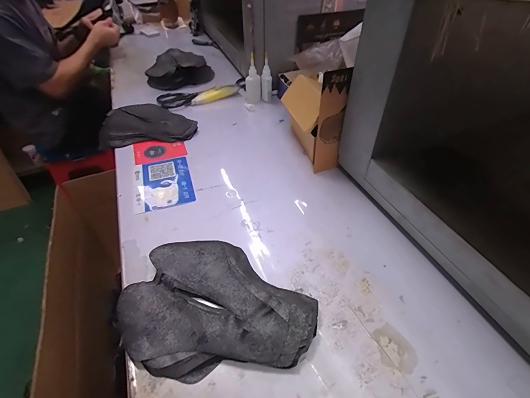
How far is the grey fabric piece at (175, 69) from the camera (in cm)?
104.2
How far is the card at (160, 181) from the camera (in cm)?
65.7
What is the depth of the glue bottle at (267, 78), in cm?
85.4
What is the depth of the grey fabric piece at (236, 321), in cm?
42.6
